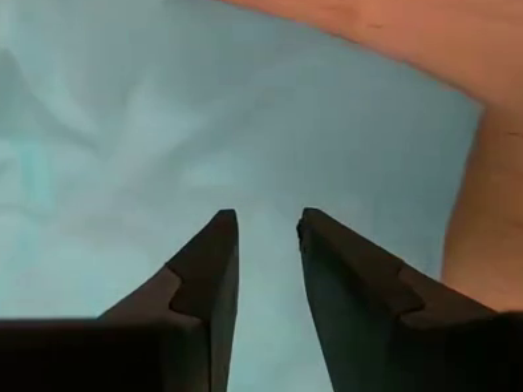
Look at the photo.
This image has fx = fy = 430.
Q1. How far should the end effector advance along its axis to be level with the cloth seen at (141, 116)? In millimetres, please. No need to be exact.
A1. 122 mm from the fingertips.

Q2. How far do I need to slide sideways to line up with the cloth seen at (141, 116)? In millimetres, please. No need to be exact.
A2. About 58 mm left, I think.

